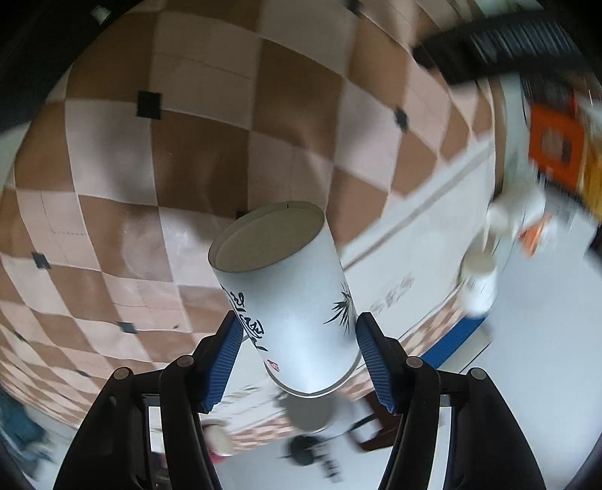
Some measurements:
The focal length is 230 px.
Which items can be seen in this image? A white cup, gripper fingers, a checkered surface, and blurred white and orange items.
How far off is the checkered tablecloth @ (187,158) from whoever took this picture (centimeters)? 9.7 cm
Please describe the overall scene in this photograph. A gripper with two blue-tipped fingers is positioned around a white cylindrical cup that bears dark characters and a leaf-like design. Beneath it is a brown and pale checkered surface. Several blurred items, including white and orange ones, are visible toward the right side.
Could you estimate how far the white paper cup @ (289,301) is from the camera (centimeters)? 8.1 cm
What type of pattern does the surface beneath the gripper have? A brown and pale checkered pattern.
